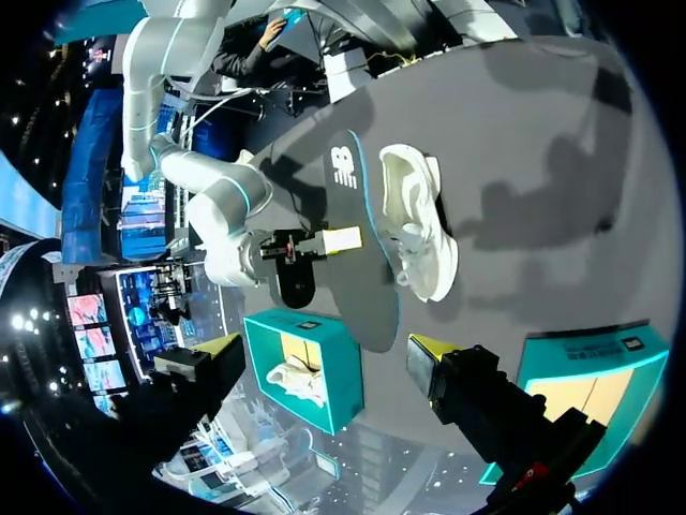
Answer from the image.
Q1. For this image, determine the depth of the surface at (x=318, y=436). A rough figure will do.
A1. 75cm

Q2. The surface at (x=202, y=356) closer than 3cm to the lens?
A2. no

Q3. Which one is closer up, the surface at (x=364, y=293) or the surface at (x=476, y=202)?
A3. the surface at (x=364, y=293)

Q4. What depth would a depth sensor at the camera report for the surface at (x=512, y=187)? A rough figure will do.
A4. 30cm

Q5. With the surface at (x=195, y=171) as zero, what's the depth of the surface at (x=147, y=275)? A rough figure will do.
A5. 375cm

